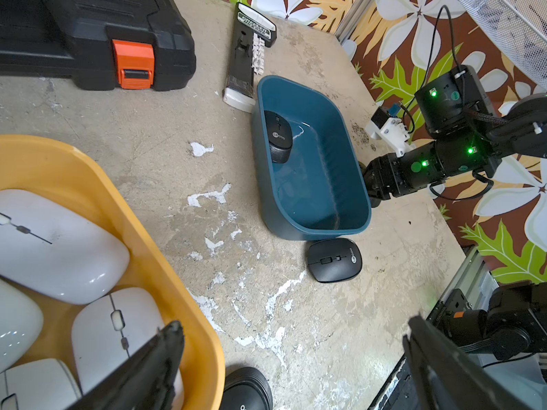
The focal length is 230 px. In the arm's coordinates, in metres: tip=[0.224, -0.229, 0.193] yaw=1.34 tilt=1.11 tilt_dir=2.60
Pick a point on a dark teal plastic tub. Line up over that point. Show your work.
Dark teal plastic tub: at (313, 192)
Going straight down, the gripper lands at: (222, 342)
Error right in the image ≈ 0.133 m
Error up in the image ≈ 0.211 m
Image right, in the arm's axes = (cos(yaw), sin(yaw)) = (cos(1.34), sin(1.34)) = (0.229, 0.973)
Image up, in the arm's axes = (-sin(yaw), cos(yaw)) = (-0.973, 0.229)
Move = error right * image right + error up * image up = 0.133 * (0.229, 0.973) + 0.211 * (-0.973, 0.229) = (-0.175, 0.178) m
Goal = tip + move = (0.224, -0.229) + (-0.175, 0.178) = (0.049, -0.051) m
Distance to move = sqrt((-0.175)^2 + 0.178^2) = 0.250 m
Lined up to begin with (within 0.02 m)? 0.250 >= 0.02, so no
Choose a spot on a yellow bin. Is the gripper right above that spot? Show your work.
Yellow bin: at (33, 164)
Going straight down, the gripper lands at: (222, 342)
Error right in the image ≈ -0.163 m
Error up in the image ≈ 0.114 m
Image right, in the arm's axes = (cos(yaw), sin(yaw)) = (cos(1.34), sin(1.34)) = (0.229, 0.973)
Image up, in the arm's axes = (-sin(yaw), cos(yaw)) = (-0.973, 0.229)
Move = error right * image right + error up * image up = -0.163 * (0.229, 0.973) + 0.114 * (-0.973, 0.229) = (-0.148, -0.132) m
Goal = tip + move = (0.224, -0.229) + (-0.148, -0.132) = (0.076, -0.361) m
Distance to move = sqrt((-0.148)^2 + (-0.132)^2) = 0.198 m
Lined up (within 0.02 m)? 0.198 >= 0.02, so no
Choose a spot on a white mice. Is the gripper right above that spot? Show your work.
White mice: at (37, 244)
Going straight down, the gripper lands at: (222, 342)
Error right in the image ≈ -0.140 m
Error up in the image ≈ 0.059 m
Image right, in the arm's axes = (cos(yaw), sin(yaw)) = (cos(1.34), sin(1.34)) = (0.229, 0.973)
Image up, in the arm's axes = (-sin(yaw), cos(yaw)) = (-0.973, 0.229)
Move = error right * image right + error up * image up = -0.140 * (0.229, 0.973) + 0.059 * (-0.973, 0.229) = (-0.089, -0.123) m
Goal = tip + move = (0.224, -0.229) + (-0.089, -0.123) = (0.135, -0.352) m
Distance to move = sqrt((-0.089)^2 + (-0.123)^2) = 0.152 m
Lined up (within 0.02 m)? 0.152 >= 0.02, so no
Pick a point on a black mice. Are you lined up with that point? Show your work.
Black mice: at (333, 255)
Going straight down, the gripper lands at: (222, 342)
Error right in the image ≈ 0.150 m
Error up in the image ≈ 0.104 m
Image right, in the arm's axes = (cos(yaw), sin(yaw)) = (cos(1.34), sin(1.34)) = (0.229, 0.973)
Image up, in the arm's axes = (-sin(yaw), cos(yaw)) = (-0.973, 0.229)
Move = error right * image right + error up * image up = 0.150 * (0.229, 0.973) + 0.104 * (-0.973, 0.229) = (-0.067, 0.170) m
Goal = tip + move = (0.224, -0.229) + (-0.067, 0.170) = (0.157, -0.059) m
Distance to move = sqrt((-0.067)^2 + 0.170^2) = 0.183 m
Lined up (within 0.02 m)? 0.183 >= 0.02, so no
